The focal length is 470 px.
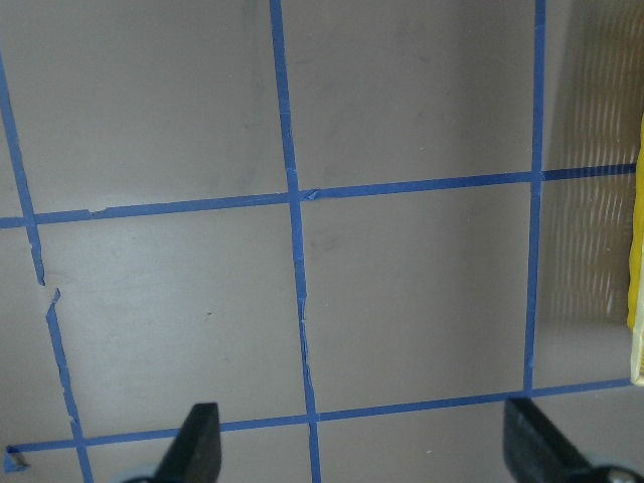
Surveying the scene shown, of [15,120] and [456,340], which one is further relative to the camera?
[456,340]

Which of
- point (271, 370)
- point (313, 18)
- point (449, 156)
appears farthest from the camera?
point (271, 370)

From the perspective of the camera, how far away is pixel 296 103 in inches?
16.70

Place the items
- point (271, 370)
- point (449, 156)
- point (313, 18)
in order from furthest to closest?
point (271, 370) → point (449, 156) → point (313, 18)

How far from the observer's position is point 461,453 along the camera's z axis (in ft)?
1.740

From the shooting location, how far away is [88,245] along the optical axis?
44.1cm

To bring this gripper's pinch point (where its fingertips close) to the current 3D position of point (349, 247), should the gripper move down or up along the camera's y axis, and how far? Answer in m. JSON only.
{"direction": "up", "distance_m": 0.052}

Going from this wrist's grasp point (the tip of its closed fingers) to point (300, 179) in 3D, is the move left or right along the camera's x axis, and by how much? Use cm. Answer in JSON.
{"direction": "left", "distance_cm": 3.4}

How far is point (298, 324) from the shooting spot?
0.477m

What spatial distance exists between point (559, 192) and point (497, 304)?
0.420 feet

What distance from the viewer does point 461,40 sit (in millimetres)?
421

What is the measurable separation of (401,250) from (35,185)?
0.348m

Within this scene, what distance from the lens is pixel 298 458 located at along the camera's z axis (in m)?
0.516

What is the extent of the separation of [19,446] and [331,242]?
0.392 metres

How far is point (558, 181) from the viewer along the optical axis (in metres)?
0.460

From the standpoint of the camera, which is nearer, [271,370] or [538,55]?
[538,55]

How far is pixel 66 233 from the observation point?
0.438m

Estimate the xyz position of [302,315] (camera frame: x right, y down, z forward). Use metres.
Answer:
(-0.022, 0.075, 0.475)

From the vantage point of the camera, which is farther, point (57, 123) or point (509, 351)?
point (509, 351)

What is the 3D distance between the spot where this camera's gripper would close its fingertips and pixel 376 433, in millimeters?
390

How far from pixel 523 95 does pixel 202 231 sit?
32.8 cm

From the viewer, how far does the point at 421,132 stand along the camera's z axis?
43.9cm

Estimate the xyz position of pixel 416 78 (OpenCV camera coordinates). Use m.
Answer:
(0.084, -0.148, 0.427)

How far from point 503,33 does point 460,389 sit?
1.184ft

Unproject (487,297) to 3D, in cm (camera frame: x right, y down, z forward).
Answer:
(16.9, 5.8, 48.5)

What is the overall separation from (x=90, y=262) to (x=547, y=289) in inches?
18.09

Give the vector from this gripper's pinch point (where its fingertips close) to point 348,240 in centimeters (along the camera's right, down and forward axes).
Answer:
(1.2, -5.8, 30.0)
